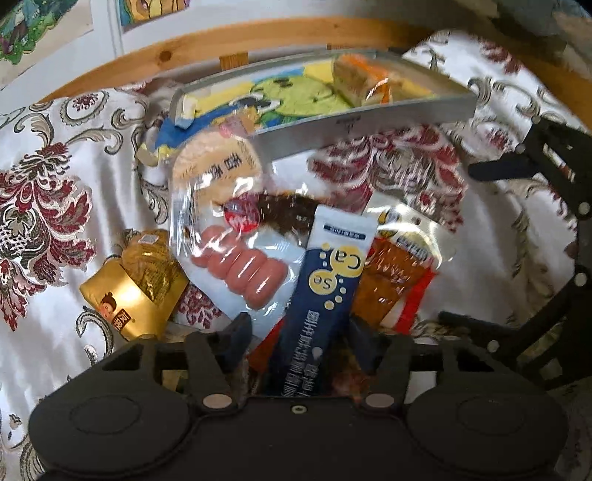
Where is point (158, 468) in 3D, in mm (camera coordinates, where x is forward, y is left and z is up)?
(36, 27, -41)

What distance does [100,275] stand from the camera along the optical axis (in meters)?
0.137

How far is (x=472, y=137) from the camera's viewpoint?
0.833 ft

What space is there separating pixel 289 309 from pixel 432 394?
110mm

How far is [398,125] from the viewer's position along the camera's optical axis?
24.8 cm

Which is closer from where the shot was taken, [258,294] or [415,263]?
[258,294]

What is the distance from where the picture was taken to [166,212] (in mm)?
243

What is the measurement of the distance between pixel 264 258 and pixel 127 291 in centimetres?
9.0

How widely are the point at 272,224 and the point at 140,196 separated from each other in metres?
0.144

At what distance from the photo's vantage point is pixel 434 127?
0.849 feet

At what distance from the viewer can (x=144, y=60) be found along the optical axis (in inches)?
12.02

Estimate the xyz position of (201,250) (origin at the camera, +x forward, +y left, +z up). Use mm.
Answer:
(171, 63, 3)

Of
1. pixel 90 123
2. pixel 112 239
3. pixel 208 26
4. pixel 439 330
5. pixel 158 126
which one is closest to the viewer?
pixel 439 330

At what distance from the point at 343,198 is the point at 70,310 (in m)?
0.224

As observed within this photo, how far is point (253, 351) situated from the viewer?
0.157m

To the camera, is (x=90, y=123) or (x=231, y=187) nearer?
(x=231, y=187)

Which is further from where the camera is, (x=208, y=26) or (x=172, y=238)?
(x=208, y=26)

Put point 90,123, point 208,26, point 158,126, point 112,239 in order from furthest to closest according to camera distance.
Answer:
point 208,26 > point 158,126 > point 90,123 > point 112,239

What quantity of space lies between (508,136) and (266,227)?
310mm

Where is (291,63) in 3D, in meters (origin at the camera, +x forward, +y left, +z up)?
(0.382, 0.013, 0.320)

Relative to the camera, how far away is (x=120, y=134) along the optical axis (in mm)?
240

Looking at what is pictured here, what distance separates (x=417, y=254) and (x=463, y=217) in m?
0.067

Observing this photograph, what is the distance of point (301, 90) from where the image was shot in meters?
0.346
